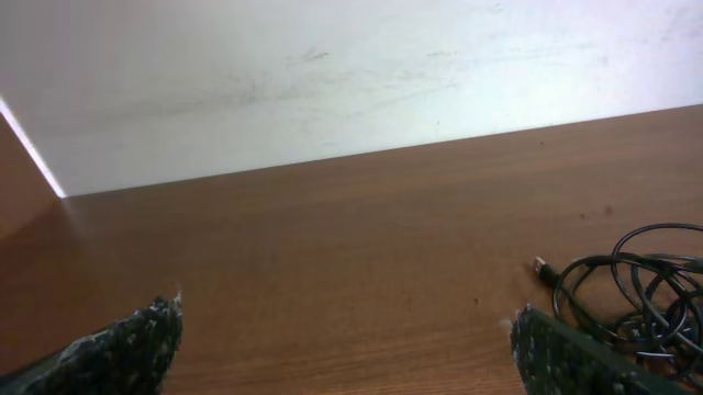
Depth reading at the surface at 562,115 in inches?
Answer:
About 23.8 in.
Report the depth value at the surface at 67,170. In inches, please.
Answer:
About 25.1 in.
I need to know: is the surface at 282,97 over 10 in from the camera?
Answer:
Yes.
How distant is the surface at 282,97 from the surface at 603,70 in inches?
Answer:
About 20.5 in.
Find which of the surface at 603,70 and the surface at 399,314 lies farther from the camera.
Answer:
The surface at 603,70.
